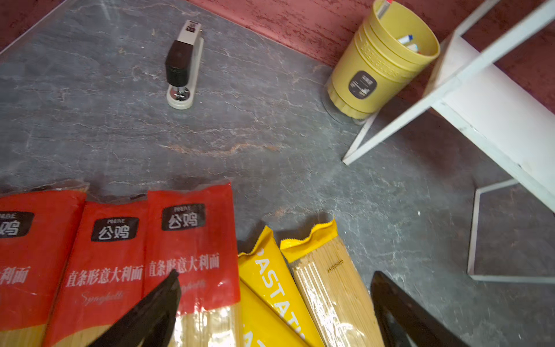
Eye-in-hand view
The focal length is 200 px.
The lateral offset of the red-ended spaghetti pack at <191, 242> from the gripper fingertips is 7.5 centimetres to the left.
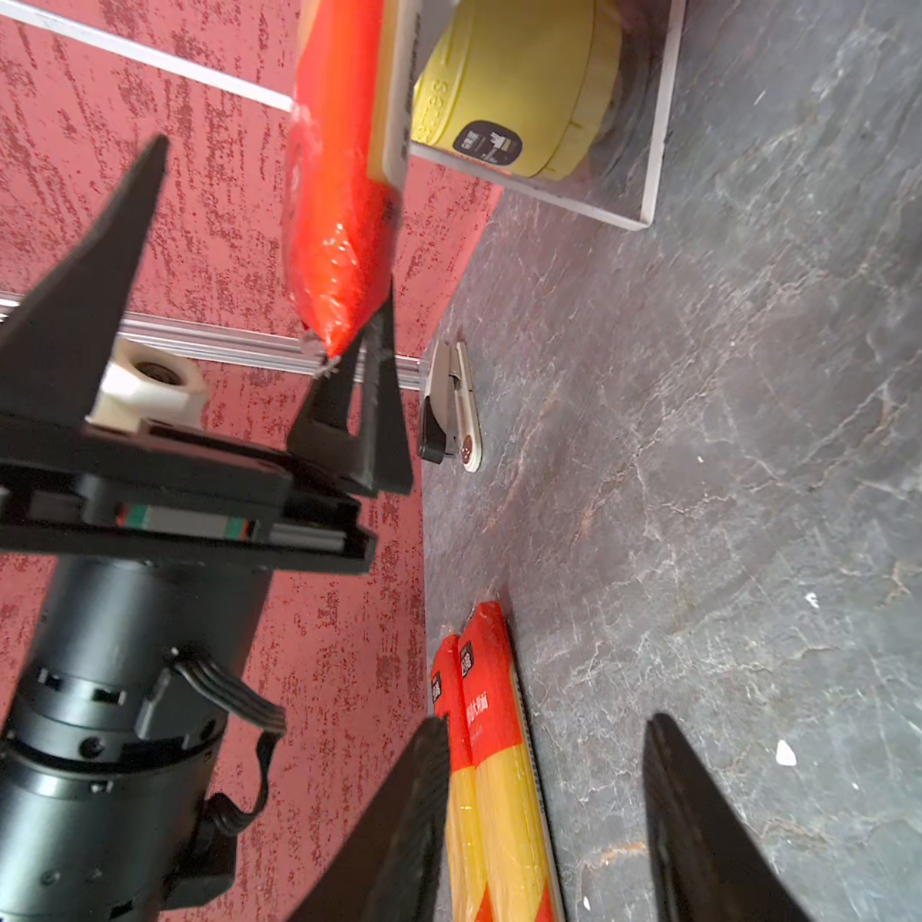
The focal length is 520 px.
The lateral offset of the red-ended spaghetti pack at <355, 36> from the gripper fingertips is 4.7 centimetres to the left.
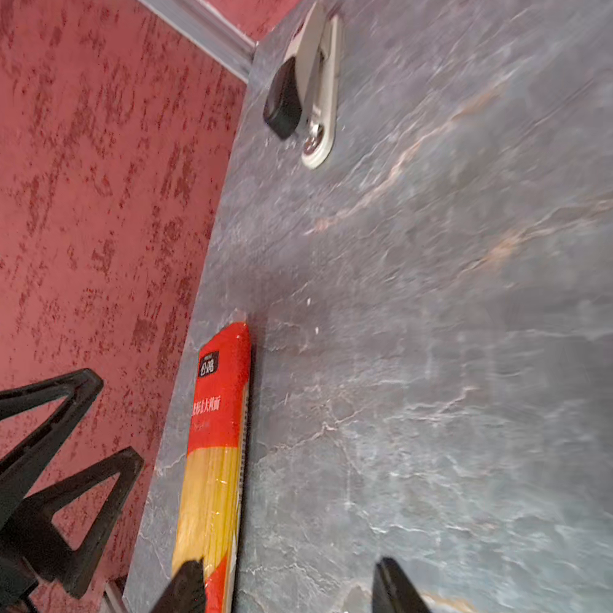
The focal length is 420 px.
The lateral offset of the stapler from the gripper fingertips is 2.4 centimetres to the right.
